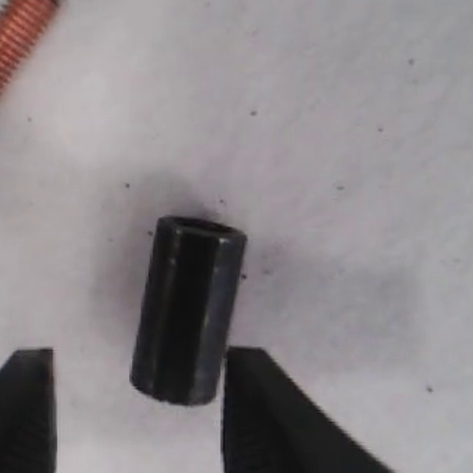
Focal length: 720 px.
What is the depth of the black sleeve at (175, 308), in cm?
12.9
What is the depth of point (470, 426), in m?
0.14
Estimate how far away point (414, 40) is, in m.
0.14
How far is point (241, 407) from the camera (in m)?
0.10
